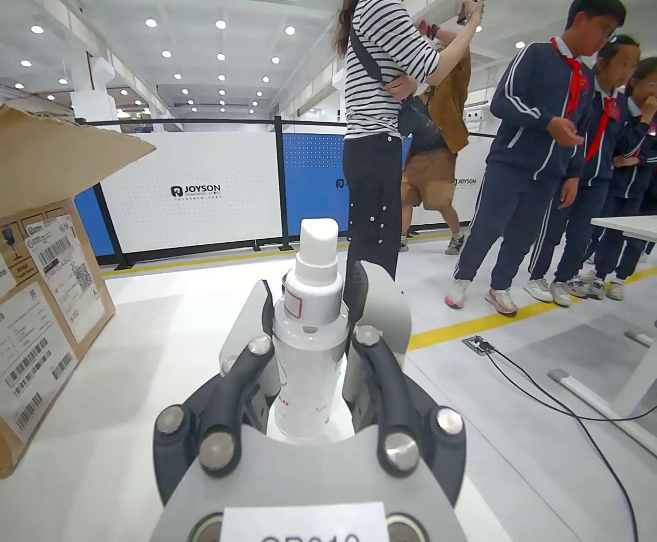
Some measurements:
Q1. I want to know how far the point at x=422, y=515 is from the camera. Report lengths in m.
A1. 0.049 meters

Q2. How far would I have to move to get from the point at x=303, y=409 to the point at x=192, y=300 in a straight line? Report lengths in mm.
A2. 288 millimeters

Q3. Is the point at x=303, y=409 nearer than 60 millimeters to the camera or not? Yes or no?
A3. no

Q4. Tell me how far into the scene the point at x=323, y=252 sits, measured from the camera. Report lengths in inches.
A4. 3.7 inches

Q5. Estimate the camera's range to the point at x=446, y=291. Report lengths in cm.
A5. 174.6 centimeters

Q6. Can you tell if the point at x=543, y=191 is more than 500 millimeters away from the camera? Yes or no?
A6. yes

